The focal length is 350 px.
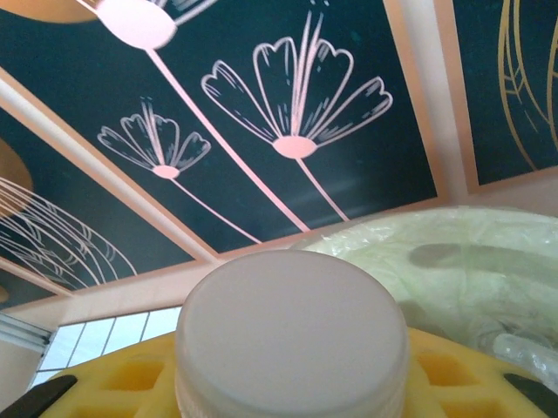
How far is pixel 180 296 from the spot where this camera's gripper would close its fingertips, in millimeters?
584

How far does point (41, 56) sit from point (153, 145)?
0.12m

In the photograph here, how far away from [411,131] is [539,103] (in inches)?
4.13

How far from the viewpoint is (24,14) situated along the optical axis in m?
0.26

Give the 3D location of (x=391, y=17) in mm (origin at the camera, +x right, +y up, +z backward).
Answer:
(82, 142, -248)

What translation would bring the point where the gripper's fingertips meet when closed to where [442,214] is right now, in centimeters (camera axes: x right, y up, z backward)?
(7.8, 3.3, -7.4)

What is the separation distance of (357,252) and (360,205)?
22.6 centimetres

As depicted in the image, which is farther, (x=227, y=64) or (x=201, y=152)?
(x=201, y=152)

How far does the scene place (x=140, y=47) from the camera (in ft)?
0.91

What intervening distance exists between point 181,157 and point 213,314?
1.076 feet

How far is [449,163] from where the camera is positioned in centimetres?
35.0

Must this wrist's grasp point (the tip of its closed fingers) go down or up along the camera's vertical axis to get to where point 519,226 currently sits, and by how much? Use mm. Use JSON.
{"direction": "up", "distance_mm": 28}

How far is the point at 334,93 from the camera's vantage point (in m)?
0.30

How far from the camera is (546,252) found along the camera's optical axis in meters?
0.15

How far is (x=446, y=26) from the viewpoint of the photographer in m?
0.25

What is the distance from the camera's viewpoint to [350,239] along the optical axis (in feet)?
0.61

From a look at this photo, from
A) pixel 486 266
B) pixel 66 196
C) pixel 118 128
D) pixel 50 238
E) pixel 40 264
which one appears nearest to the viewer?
pixel 486 266

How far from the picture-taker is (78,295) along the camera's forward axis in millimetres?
667

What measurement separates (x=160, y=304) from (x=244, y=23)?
1.832 ft

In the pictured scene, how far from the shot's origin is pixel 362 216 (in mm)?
424

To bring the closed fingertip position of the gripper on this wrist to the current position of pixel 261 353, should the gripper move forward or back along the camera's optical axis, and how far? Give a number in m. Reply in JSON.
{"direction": "back", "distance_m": 0.037}

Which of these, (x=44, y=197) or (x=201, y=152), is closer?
(x=201, y=152)

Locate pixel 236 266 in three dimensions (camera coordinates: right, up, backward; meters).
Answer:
(-0.009, -0.011, -0.071)

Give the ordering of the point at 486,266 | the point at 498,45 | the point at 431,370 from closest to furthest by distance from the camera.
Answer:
the point at 431,370 < the point at 486,266 < the point at 498,45

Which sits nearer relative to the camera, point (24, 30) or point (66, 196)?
point (24, 30)

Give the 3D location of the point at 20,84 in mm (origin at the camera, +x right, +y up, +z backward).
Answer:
(-236, 117, -311)

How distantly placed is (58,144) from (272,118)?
0.23 m
